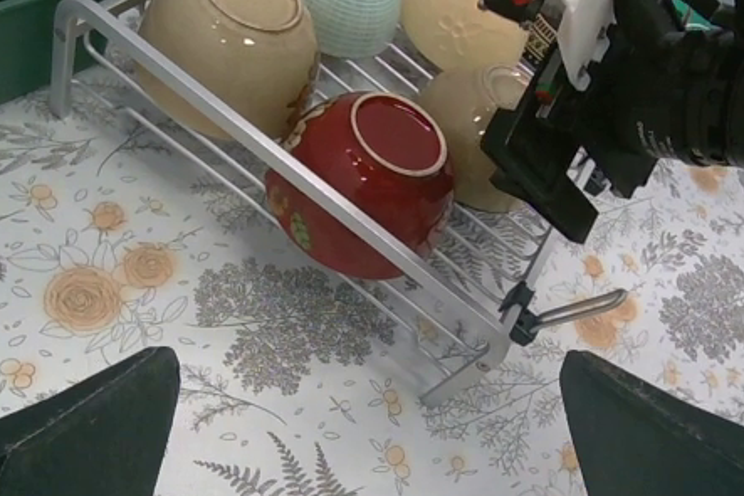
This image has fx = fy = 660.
finger-to-beige bowl seen at (229,19) gap = 0.280 m
the glossy tan bowl seen at (464,98) left or right of hand = Right
the red bowl seen at (375,145) distance (gripper tips) = 0.223 m
